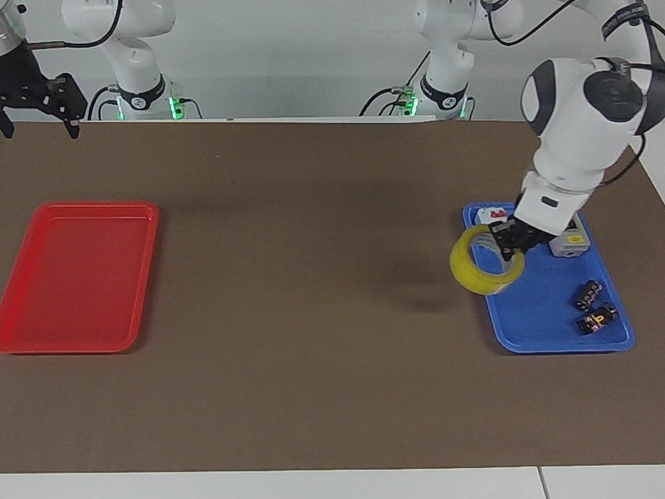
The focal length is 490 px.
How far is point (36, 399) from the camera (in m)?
0.838
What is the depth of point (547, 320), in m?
0.939
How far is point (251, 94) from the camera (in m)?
1.963
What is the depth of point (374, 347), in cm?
90.3
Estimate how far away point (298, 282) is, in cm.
97.7
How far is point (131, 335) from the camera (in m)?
0.886
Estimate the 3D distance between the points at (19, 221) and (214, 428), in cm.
62.2
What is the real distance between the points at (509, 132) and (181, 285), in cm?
88.2
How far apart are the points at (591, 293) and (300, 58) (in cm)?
129.2
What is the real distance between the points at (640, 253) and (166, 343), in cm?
99.5
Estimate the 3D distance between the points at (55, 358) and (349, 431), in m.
0.537
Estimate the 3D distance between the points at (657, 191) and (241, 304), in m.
0.998
